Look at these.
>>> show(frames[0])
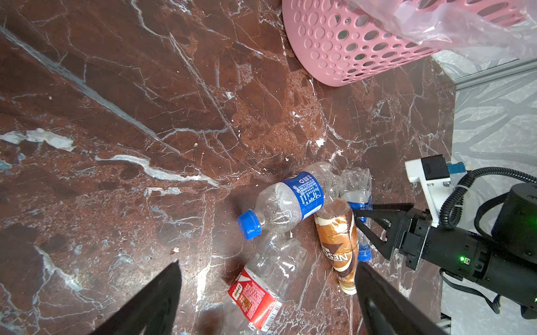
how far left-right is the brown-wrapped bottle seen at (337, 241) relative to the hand 10.5 cm right
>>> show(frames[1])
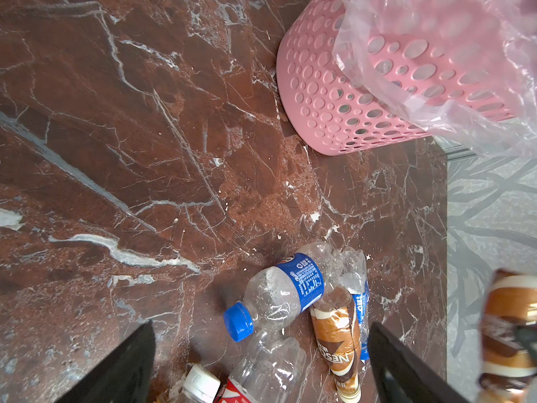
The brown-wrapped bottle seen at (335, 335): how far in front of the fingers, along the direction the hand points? 12.7 cm
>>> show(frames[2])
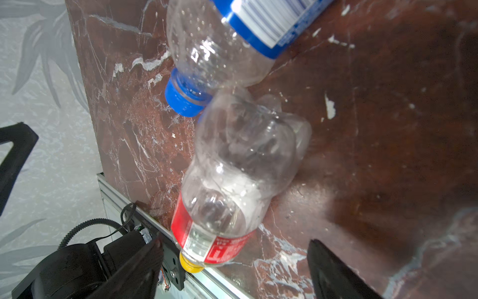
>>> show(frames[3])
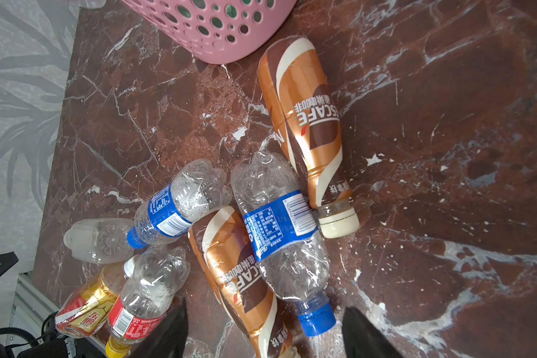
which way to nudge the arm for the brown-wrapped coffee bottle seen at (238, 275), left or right left
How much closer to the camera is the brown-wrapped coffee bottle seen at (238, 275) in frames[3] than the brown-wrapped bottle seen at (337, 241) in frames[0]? 8.7 cm
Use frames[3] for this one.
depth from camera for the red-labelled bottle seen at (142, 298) 24.6 cm
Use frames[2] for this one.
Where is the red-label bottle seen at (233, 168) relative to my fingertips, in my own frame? 0.1 cm right, 4.6 cm up, 0.4 cm forward
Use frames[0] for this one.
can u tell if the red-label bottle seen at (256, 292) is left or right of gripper left
